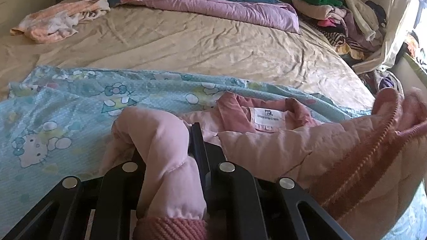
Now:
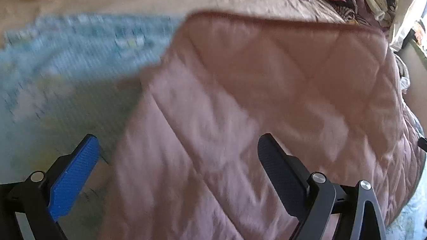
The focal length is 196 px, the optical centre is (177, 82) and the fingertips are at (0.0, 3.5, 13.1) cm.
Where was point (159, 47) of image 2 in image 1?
[141, 106]
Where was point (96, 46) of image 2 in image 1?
[88, 104]
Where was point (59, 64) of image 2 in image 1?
[58, 120]
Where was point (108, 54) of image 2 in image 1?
[98, 112]
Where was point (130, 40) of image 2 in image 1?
[116, 99]
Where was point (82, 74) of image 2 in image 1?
[76, 130]
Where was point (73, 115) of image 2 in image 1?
[70, 164]
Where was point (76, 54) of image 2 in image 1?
[71, 110]
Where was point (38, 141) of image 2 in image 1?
[44, 183]
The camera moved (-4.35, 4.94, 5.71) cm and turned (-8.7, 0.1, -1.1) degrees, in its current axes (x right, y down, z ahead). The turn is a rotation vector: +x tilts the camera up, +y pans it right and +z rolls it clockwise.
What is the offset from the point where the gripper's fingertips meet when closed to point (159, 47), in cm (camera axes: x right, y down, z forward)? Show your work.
Match in image 1: (141, 106)
Lens distortion: too large to triangulate
Estimated depth ~ 34.2 cm
Right of the camera ~ -3.1 cm
Down from the camera ~ -6.4 cm
From the fingertips = (right, down, depth) - fingertips = (-3.1, -6.4, 34.2) - (0.0, 3.5, 13.1) = (-3.1, -9.9, 21.1) cm
Would the fingertips close on that exact spot? no
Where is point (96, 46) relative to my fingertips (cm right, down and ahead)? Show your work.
Match in image 1: (88, 104)
Lens distortion: too large to triangulate
Estimated depth ~ 32.7 cm
Right of the camera ~ -14.5 cm
Down from the camera ~ -6.6 cm
From the fingertips = (right, down, depth) - fingertips = (-14.5, -6.6, 32.7) - (0.0, 3.5, 13.1) = (-14.5, -10.1, 19.6) cm
Would the fingertips close on that exact spot? no
